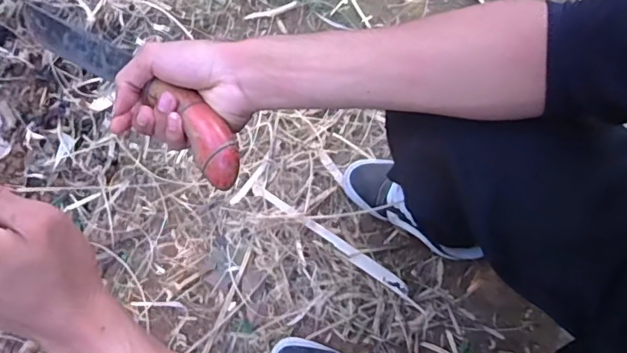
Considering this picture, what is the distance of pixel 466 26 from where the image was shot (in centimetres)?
36.5

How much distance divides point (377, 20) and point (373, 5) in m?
0.040

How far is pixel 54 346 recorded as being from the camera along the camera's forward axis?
1.005 feet

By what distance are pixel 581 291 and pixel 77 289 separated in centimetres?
45.1

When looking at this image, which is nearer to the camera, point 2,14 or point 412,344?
point 412,344

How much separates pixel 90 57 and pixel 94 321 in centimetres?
28.1

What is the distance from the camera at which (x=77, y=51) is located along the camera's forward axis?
491mm

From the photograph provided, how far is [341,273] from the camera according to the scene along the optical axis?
86.0 centimetres

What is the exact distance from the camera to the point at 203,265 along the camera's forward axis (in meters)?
0.875

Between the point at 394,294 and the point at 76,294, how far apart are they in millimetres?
626

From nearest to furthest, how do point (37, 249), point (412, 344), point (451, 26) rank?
point (37, 249), point (451, 26), point (412, 344)

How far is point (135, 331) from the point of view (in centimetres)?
31.1

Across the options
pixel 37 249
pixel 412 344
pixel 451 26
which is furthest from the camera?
pixel 412 344

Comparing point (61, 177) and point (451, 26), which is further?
point (61, 177)

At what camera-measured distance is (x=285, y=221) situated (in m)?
0.868

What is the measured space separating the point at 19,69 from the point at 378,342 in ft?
2.911

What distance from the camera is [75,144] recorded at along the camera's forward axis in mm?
1008

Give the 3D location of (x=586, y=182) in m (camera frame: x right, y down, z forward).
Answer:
(0.233, 0.005, 0.425)

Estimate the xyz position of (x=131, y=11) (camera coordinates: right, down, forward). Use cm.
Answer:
(-37.1, -33.7, 101.5)

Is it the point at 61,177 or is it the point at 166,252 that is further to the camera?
the point at 61,177

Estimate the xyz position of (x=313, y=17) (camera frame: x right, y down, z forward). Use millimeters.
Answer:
(1, -325, 1018)

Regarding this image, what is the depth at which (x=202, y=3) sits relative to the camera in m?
1.016

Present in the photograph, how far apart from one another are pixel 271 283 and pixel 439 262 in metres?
0.297
